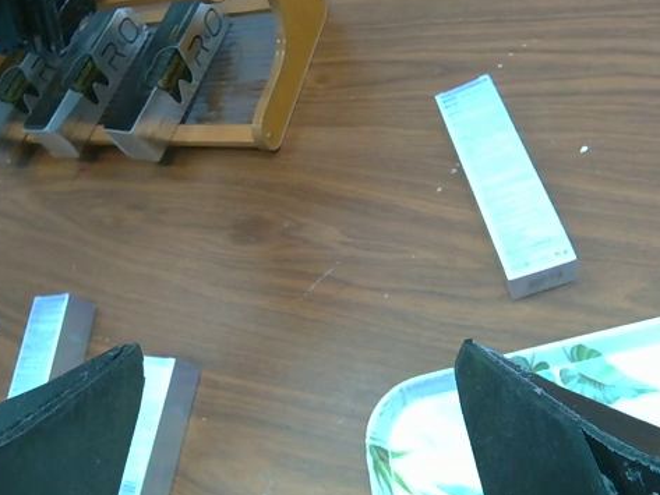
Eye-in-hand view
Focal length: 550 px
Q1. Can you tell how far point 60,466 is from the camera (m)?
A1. 0.095 meters

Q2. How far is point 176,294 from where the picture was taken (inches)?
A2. 19.5 inches

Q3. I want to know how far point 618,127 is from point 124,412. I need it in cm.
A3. 41.1 centimeters

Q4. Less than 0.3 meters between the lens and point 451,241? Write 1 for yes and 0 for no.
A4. 0

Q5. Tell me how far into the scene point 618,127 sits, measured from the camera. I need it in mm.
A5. 419 millimeters

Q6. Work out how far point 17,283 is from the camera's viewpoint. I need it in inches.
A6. 22.8 inches

